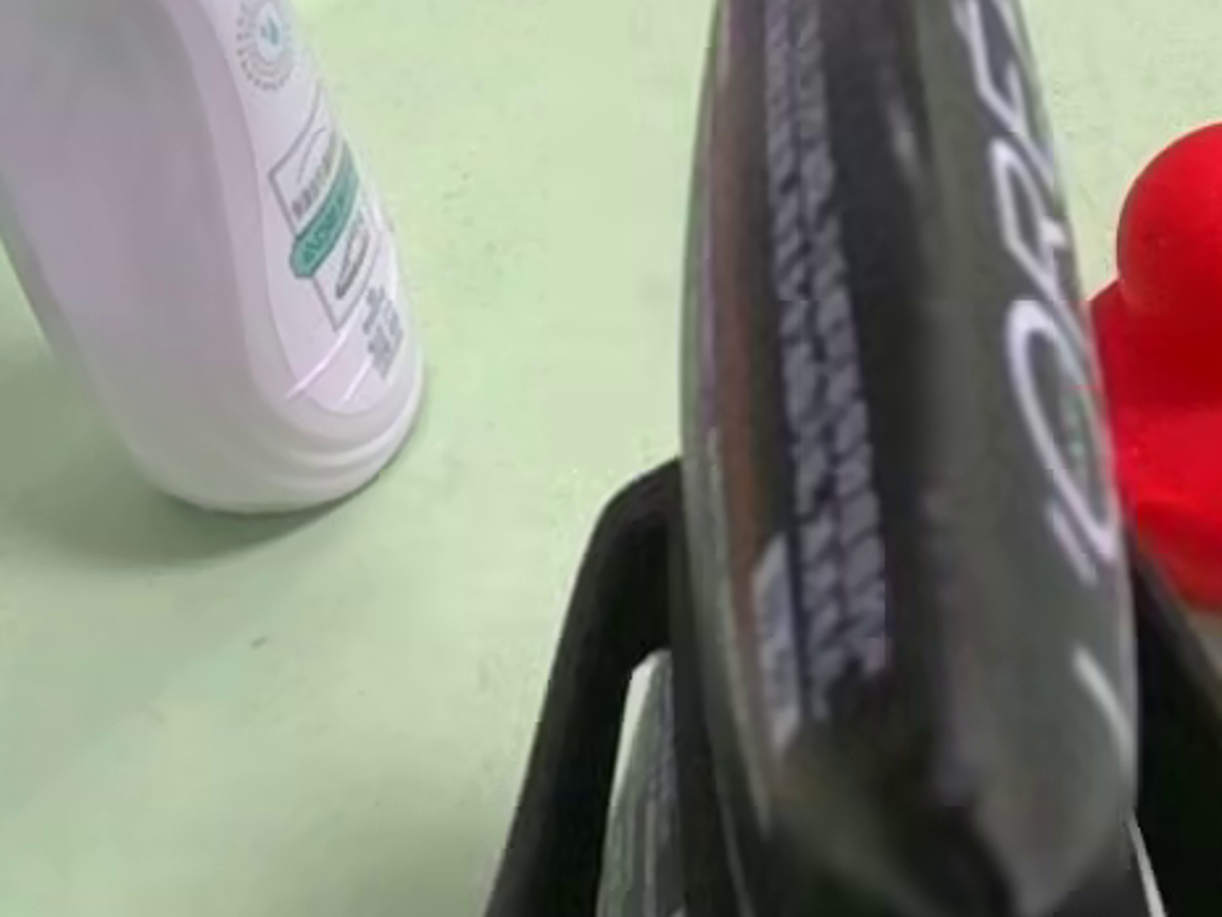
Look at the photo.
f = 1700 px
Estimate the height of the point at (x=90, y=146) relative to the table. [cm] About 6.5 centimeters
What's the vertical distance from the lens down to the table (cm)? About 16.8 centimeters
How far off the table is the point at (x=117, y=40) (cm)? About 7.5 centimeters
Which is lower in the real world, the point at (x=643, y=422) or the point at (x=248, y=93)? The point at (x=643, y=422)
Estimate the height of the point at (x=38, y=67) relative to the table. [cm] About 7.4 centimeters
